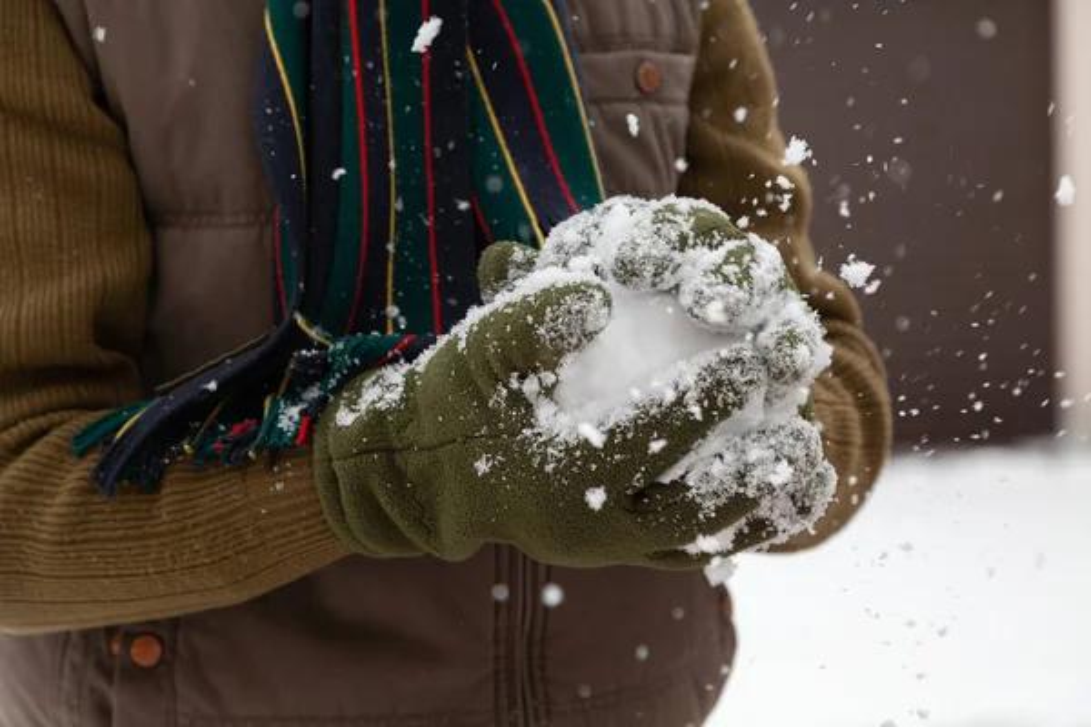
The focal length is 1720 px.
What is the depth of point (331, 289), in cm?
85.2
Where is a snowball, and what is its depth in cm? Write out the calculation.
Pixel: (631, 355)
Edges: (559, 404), (684, 317)
Apparent size = √((684 - 559)² + (404 - 317)²) = 152 px
Real size ≈ 6.5 cm
Depth = focal length × real size / apparent size = 1720 × 6.5 / 152 = 73.6 cm
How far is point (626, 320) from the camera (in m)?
0.735
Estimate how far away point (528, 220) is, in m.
0.874
